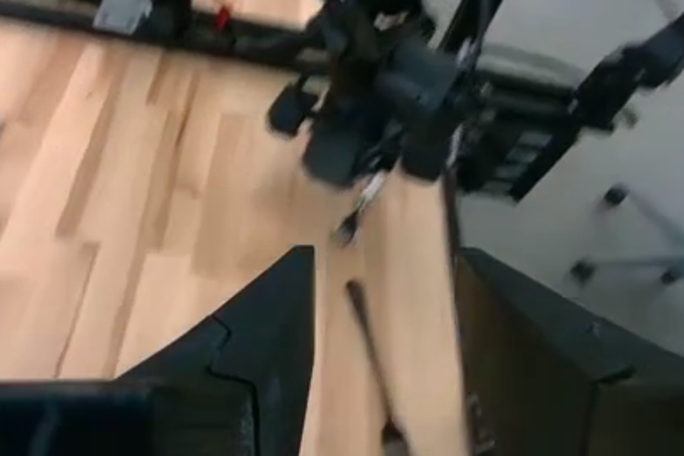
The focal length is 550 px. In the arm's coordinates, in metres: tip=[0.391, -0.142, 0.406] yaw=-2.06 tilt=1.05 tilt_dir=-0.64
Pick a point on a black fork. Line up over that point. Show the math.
Black fork: pixel (370, 347)
Going straight down, the gripper lands: below the image
Offset right in the image ≈ 0.130 m
Offset up in the image ≈ 0.151 m
Image right, in the arm's axes = (cos(yaw), sin(yaw)) = (cos(-2.06), sin(-2.06)) = (-0.470, -0.883)
Image up, in the arm's axes = (-sin(yaw), cos(yaw)) = (0.883, -0.470)
Move = offset right × image right + offset up × image up = 0.130 × (-0.470, -0.883) + 0.151 × (0.883, -0.470) = (0.072, -0.186) m
New position = tip + move = (0.391, -0.142) + (0.072, -0.186) = (0.463, -0.328) m
Length of the move = √(0.072² + (-0.186)²) = 0.199 m
Lined up before moving (within 0.02 m)? 0.199 ≥ 0.02, so no
